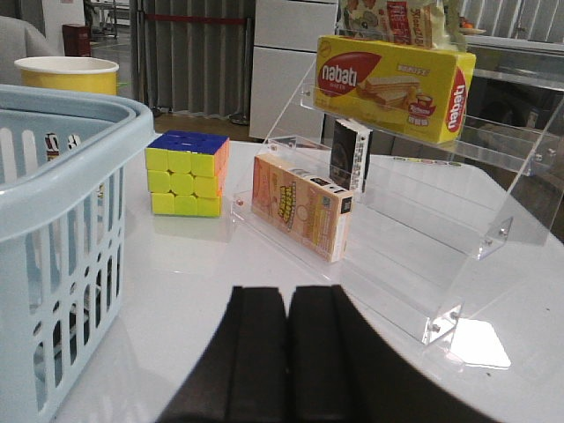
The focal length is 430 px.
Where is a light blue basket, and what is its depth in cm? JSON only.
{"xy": [62, 204], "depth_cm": 19.9}
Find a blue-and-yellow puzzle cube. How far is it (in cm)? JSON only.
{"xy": [187, 162], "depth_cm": 54.3}
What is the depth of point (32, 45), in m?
1.599
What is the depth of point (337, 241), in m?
0.481
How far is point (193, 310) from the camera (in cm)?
40.4
